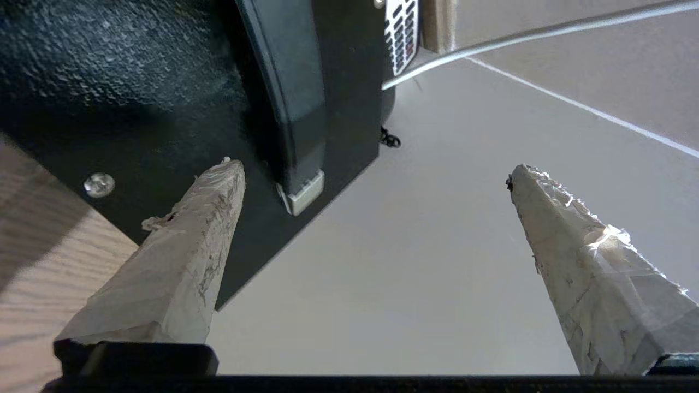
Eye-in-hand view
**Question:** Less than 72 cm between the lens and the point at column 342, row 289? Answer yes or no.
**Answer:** yes

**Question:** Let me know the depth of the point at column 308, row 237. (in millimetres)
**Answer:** 477 mm

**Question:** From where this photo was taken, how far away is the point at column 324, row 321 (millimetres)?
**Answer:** 442 mm

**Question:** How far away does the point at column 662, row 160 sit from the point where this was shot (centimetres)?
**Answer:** 39.5 cm

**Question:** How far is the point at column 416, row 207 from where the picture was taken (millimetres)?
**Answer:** 454 mm

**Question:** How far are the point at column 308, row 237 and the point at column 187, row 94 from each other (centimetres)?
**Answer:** 36.4 cm

